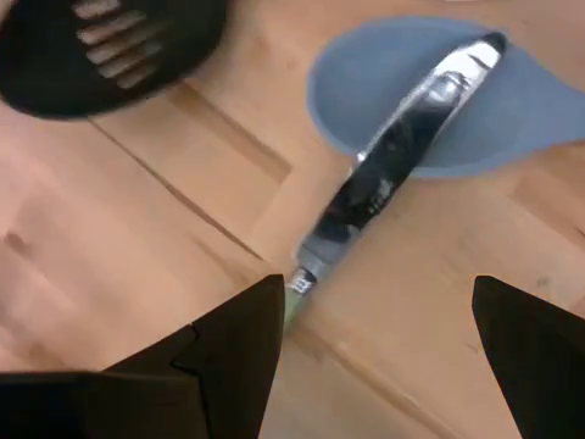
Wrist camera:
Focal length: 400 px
The left/right gap between the gripper fingers and the grey spatula measures 45 mm to the right.
The left/right gap between the gripper fingers and the shiny blade measures 9 mm to the right.
The grey spatula has a depth from the camera of 138 mm.
In the tool frame, the up-or-down offset from the tool line to the grey spatula is 45 mm up.
Aligning the fingers with the shiny blade, as seen in the wrist camera, takes a vertical move of 30 mm up.
Along the gripper's pointing direction, the shiny blade lies ahead of the fingertips by 48 mm.
